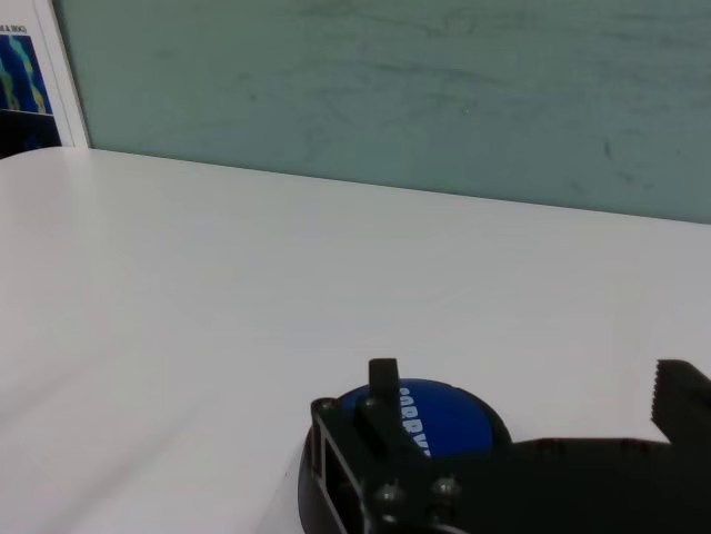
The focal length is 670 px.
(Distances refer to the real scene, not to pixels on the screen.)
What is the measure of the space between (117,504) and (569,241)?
339mm

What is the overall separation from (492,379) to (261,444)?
0.394 feet

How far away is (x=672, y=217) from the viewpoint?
50.4 centimetres

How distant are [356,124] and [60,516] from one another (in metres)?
0.41

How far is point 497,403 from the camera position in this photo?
1.073 ft

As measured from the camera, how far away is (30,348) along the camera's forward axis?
1.302 feet

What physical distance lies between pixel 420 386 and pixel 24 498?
17.6 cm

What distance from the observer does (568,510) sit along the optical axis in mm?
108

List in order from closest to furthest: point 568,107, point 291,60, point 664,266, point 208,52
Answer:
point 664,266 → point 568,107 → point 291,60 → point 208,52

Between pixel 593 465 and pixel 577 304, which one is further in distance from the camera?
pixel 577 304

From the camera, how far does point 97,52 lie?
695 millimetres

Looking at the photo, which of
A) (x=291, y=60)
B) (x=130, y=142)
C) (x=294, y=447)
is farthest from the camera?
(x=130, y=142)

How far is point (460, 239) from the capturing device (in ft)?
1.63

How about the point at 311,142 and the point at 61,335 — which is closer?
the point at 61,335

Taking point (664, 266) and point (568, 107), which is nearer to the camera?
point (664, 266)

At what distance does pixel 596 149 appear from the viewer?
19.91 inches

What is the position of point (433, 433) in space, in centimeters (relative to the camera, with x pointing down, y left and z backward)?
(5.7, -2.5, -24.3)

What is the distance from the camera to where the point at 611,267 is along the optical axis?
1.451 ft

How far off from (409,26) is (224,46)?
18.6 centimetres

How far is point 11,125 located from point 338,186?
0.45 metres

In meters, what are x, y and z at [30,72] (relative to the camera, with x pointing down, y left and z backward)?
(-0.222, 0.366, -0.741)

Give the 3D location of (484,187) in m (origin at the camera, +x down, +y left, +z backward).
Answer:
(-0.074, -0.100, -0.561)

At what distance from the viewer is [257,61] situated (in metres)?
0.61
